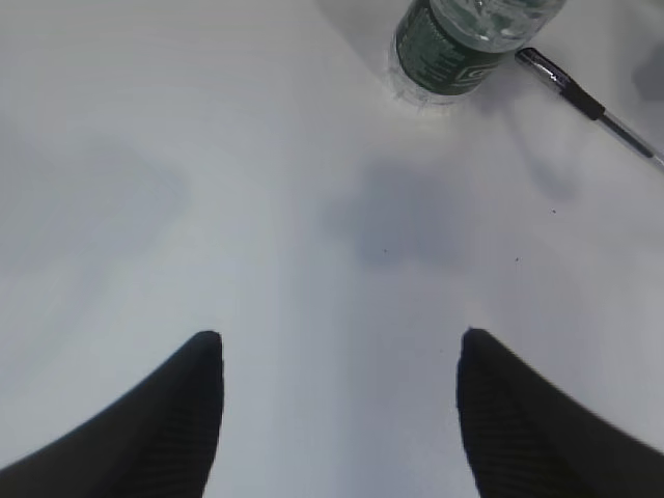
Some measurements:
Operator: Checking: how far is the pen @ <585, 98> from my camera right now? Measure in m.
Robot: approximately 0.333m
Operator: Which of point <633, 481> and point <323, 190> is at the front, depth-wise?
Robot: point <633, 481>
Operator: distance from camera to point <535, 366>? Measure in m.
Robot: approximately 0.315m
Operator: Point <273, 434> is how far from the pen @ <585, 98>? Measure in m.
Robot: approximately 0.284m
